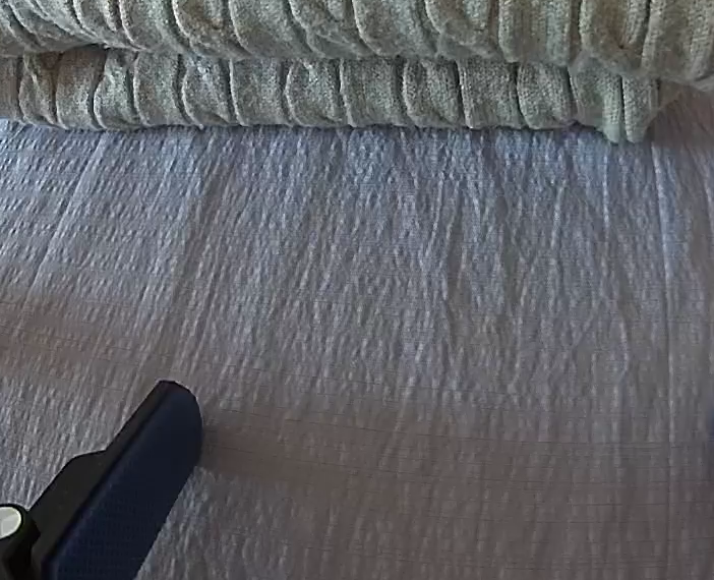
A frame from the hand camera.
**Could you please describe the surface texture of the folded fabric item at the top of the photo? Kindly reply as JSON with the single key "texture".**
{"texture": "ribbed"}

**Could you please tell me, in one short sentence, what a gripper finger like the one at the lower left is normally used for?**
It is normally used for grasping and holding objects.

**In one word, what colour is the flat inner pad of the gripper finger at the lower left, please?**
Blue

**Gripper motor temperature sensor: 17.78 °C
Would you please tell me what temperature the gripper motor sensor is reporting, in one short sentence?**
The gripper motor temperature sensor is reporting 17.78 °C.

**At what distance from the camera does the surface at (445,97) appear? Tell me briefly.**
The distance from the camera to the surface at (445,97) is 13.1 centimeters.

